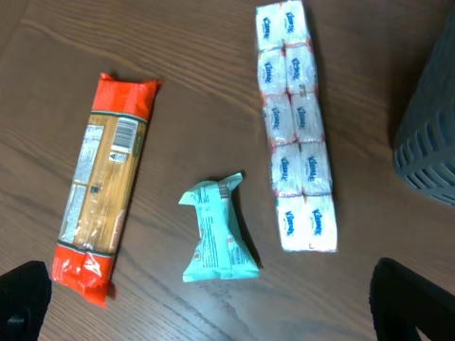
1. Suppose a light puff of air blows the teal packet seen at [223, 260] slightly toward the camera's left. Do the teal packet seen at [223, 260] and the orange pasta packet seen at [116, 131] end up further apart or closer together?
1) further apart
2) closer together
2
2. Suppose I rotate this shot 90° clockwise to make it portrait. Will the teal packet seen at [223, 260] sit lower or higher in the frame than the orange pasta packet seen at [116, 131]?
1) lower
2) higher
1
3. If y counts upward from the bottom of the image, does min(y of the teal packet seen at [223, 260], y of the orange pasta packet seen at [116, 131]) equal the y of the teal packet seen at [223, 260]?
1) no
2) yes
2
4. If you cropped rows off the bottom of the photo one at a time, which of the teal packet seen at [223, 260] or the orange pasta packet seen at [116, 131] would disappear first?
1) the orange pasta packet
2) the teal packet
2
